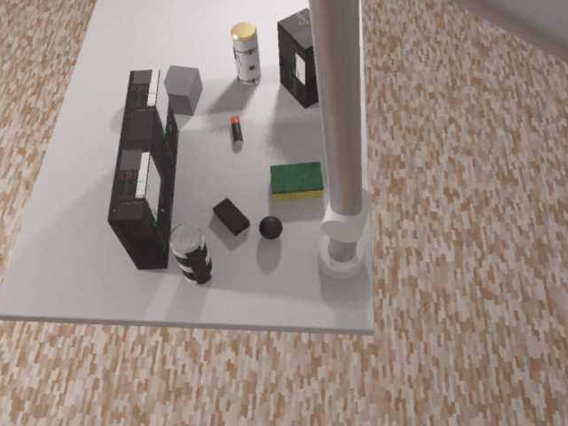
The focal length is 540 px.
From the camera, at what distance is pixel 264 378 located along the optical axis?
165.2 cm

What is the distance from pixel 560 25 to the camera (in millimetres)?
436

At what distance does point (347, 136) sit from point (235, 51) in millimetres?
549

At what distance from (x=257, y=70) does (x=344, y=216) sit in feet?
1.634

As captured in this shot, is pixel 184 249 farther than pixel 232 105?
No

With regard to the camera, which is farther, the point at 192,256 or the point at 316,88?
the point at 316,88

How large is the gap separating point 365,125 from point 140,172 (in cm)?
48.8

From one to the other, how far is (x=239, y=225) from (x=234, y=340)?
32.89 inches

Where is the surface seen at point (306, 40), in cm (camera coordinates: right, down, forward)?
(4.1, -32.3, 101.0)

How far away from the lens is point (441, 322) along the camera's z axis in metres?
1.727

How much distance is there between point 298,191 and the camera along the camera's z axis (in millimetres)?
998

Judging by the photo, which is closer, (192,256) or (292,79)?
(192,256)

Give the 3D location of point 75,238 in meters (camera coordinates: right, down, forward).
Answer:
(-0.390, 0.047, 0.997)

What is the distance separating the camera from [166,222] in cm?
96.4

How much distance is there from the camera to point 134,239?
859 millimetres

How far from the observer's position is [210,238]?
0.988 metres

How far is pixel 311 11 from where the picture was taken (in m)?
0.507

